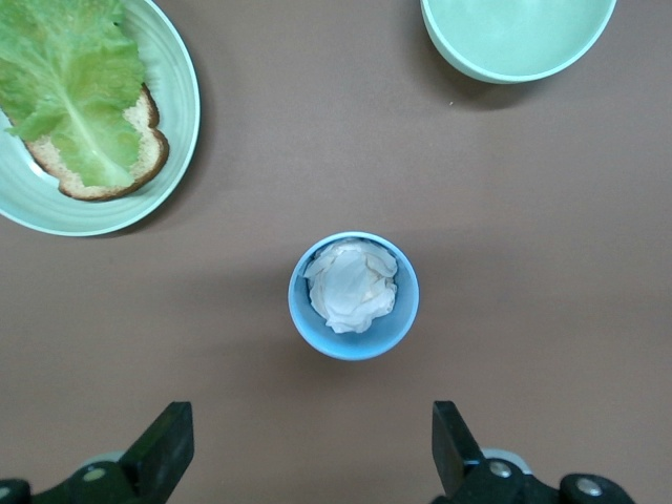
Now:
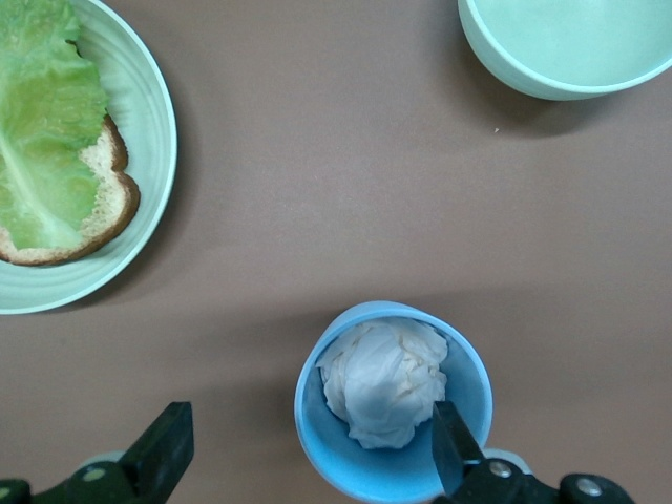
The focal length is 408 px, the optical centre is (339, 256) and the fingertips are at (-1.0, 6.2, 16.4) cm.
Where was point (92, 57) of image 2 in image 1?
[129, 33]
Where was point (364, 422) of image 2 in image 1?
[337, 315]
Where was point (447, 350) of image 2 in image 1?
[397, 267]
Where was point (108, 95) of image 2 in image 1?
[143, 65]
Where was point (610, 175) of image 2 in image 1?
[538, 143]
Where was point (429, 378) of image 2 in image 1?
[385, 288]
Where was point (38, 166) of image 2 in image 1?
[94, 123]
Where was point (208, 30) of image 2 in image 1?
[222, 11]
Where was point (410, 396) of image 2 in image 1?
[371, 301]
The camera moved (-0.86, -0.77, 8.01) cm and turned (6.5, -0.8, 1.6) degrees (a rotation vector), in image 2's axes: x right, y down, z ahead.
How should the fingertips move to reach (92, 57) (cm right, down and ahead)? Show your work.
In image 1: (129, 33)
Lens distortion: small
With the camera's turn undone = (129, 33) rotated by (-6.5, 0.8, -1.6) degrees = (142, 96)
Shift in x = 142 − 92 = 50 px
Pixels from centre = 142 − 339 = -197 px
Depth = (focal length × move right − pixels from centre × move ahead) ÷ shift = (408 × (-0.86) − (-197) × 8.01) ÷ 50 = (-350.88 − (-1577.97)) ÷ 50 = 1227.09 ÷ 50 = 24.5 cm
Right of the camera ≈ -14.9 cm
Down from the camera ≈ -12.2 cm
From the fingertips = (right, down, depth) − fingertips = (-14.9, -12.2, 24.5) − (-1.0, 6.2, 16.4) = (-13.9, -18.4, 8.1) cm
Would the fingertips close on that exact spot? no
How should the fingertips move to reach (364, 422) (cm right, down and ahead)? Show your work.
In image 1: (337, 315)
Lens distortion: small
With the camera's turn undone = (337, 315) rotated by (-6.5, 0.8, -1.6) degrees = (345, 363)
Shift in y = 363 − 422 = -59 px
Pixels from centre = 363 − 256 = 107 px
Depth = (focal length × move down − pixels from centre × move ahead) ÷ shift = (408 × (-0.77) − 107 × 8.01) ÷ (-59) = (-314.16 − 857.07) ÷ (-59) = -1171.23 ÷ (-59) = 19.9 cm
Right of the camera = (x − centre x) × depth ÷ focal length = (364 − 339) × 19.9 ÷ 408 = 1.2 cm
Down from the camera = (y − centre y) × depth ÷ focal length = (422 − 256) × 19.9 ÷ 408 = 8.1 cm
From the fingertips = (right, down, depth) − fingertips = (1.2, 8.1, 19.9) − (-1.0, 6.2, 16.4) = (2.2, 1.9, 3.5) cm
Would the fingertips close on that exact spot? no
